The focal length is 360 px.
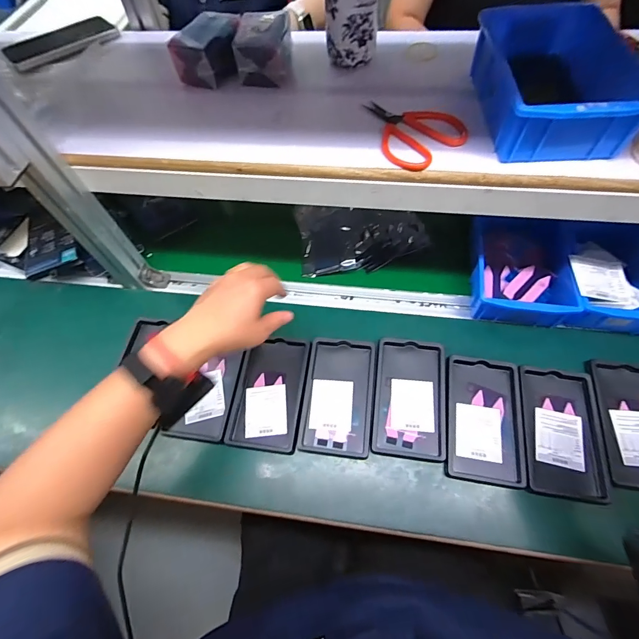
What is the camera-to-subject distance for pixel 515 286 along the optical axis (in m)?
0.54

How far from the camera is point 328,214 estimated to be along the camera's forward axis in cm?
63.8

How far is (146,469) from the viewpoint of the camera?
47.0 centimetres

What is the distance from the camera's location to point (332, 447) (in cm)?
47.3

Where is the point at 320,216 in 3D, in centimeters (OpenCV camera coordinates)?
(0.1, -18.2, 64.0)

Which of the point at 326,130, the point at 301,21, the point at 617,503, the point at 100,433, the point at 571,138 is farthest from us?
the point at 301,21

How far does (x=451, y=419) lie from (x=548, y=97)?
41.3 cm

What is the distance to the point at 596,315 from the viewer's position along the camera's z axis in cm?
49.1

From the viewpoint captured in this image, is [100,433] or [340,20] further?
[340,20]

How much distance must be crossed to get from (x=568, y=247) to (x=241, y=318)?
1.598 ft

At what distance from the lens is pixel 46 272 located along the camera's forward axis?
59.3 cm

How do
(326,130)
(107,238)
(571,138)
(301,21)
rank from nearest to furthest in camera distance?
(571,138)
(107,238)
(326,130)
(301,21)

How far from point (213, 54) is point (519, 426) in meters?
0.61

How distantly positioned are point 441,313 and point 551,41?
35.5cm

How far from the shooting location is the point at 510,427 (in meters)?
0.47

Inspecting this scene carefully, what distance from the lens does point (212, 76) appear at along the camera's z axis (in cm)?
46.5

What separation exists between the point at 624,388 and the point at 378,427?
13.01 inches

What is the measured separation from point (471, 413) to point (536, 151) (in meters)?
0.32

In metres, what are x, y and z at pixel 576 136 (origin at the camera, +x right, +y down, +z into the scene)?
(0.255, -0.181, 0.360)

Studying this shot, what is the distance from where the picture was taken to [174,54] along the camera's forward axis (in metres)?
0.46

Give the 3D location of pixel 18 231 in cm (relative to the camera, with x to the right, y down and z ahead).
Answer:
(-54.1, -15.9, 65.3)

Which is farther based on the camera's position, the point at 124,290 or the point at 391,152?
the point at 124,290

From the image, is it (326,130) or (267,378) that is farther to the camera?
(326,130)
